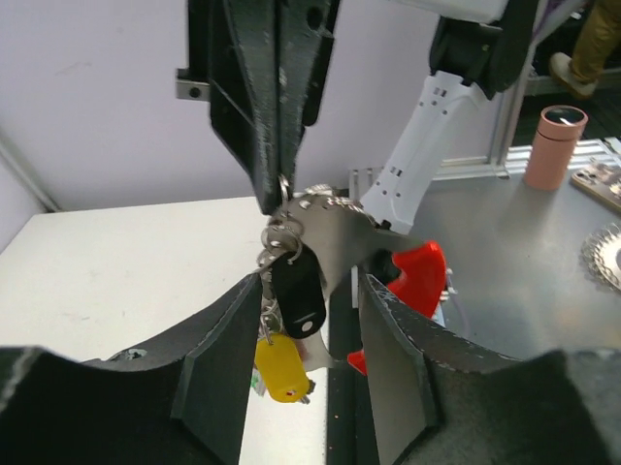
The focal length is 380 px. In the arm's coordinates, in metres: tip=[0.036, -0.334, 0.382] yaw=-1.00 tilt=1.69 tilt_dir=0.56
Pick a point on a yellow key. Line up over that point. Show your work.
Yellow key: at (277, 358)
Spot straight below the gripper: (320, 326)
Offset right in the picture ≈ -0.022 m
Offset up in the picture ≈ -0.007 m
Picture right, in the arm's axes = (cos(yaw), sin(yaw)) = (cos(-1.00), sin(-1.00)) = (0.540, -0.841)
Picture up, in the arm's axes = (-sin(yaw), cos(yaw)) = (0.841, 0.540)
Move = offset right × picture right + offset up × picture up = -0.022 × (0.540, -0.841) + (-0.007) × (0.841, 0.540) = (-0.018, 0.015) m
Goal = tip + move = (0.036, -0.334) + (-0.018, 0.015) = (0.018, -0.319) m
Length of the move = √((-0.018)² + 0.015²) = 0.023 m
Lined up to begin with (within 0.02 m)? 0.023 ≥ 0.02, so no
